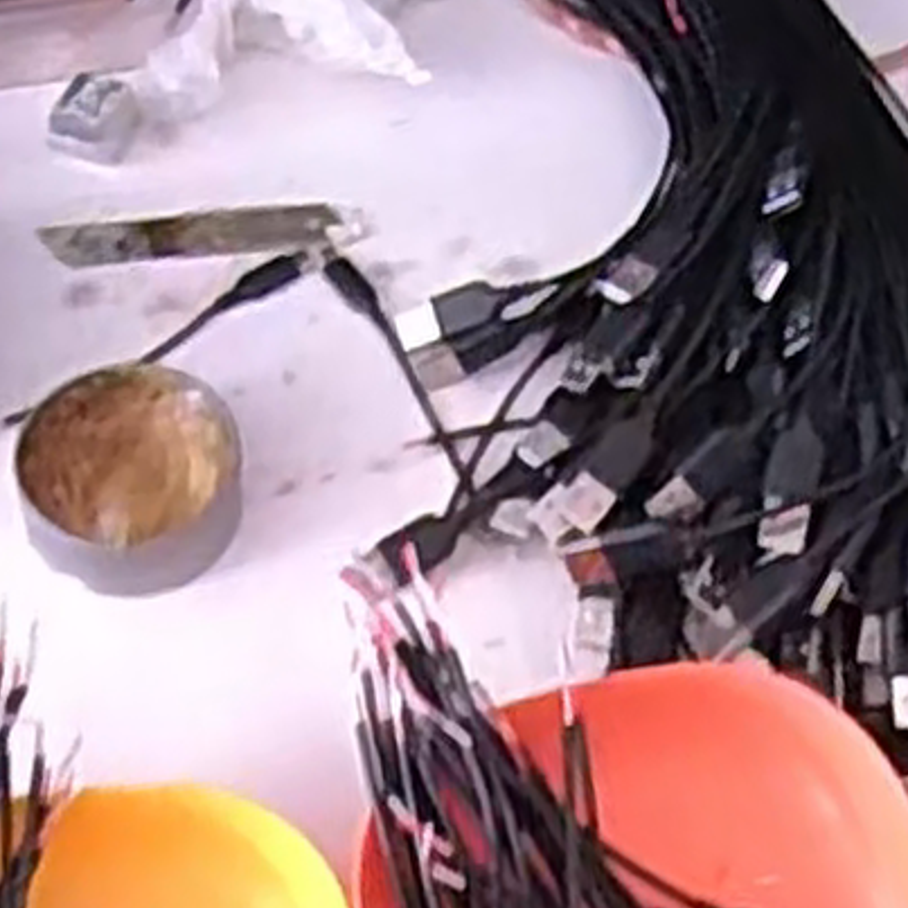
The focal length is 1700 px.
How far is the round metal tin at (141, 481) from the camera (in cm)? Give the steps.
Opposite edges: (130, 363), (130, 597)
Actual size ≈ 6.9 cm
Size in pixels = 597 − 363 = 234 px
Distance from the camera = focal length × actual size / size in pixels = 1700 × 6.9 / 234 = 50.1 cm
